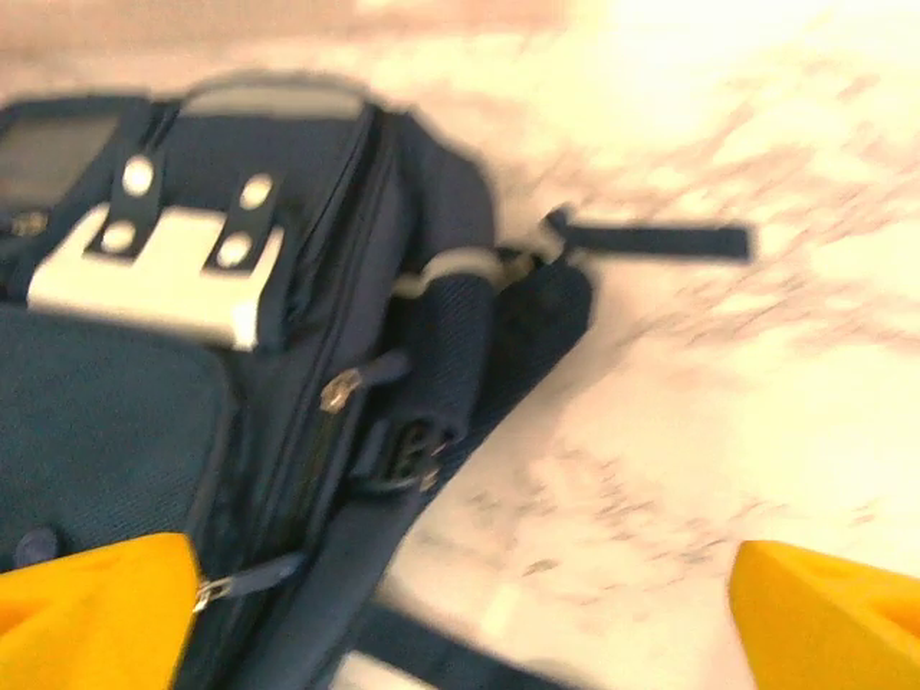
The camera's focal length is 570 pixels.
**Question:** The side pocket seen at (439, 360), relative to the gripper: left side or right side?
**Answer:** left

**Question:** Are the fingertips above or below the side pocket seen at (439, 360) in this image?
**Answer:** below

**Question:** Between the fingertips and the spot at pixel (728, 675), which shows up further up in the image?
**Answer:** the fingertips

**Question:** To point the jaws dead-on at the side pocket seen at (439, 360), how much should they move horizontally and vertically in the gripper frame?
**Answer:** left: 0.012m, down: 0.039m

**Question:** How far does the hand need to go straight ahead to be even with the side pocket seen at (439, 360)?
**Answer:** 0.160m

